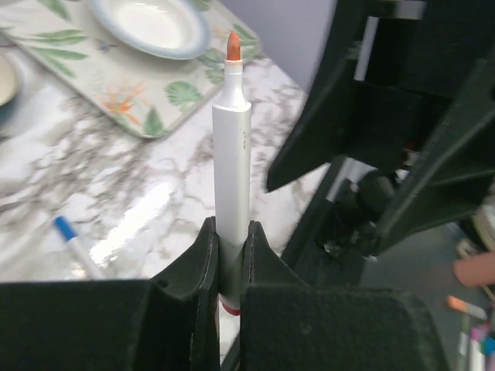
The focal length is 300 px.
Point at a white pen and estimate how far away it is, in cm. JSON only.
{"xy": [230, 115], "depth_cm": 9.1}
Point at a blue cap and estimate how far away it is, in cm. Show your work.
Location: (63, 224)
Edge pixels: (56, 217), (72, 238)
Span in pixels = √((72 − 56)² + (238 − 217)²) = 26 px
True span ≈ 3.1 cm
Distance from the camera = focal length × true span / span in pixels = 300 × 3.1 / 26 = 35.8 cm
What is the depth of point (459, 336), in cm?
61.4
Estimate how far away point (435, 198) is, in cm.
14.6
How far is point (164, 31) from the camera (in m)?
0.558
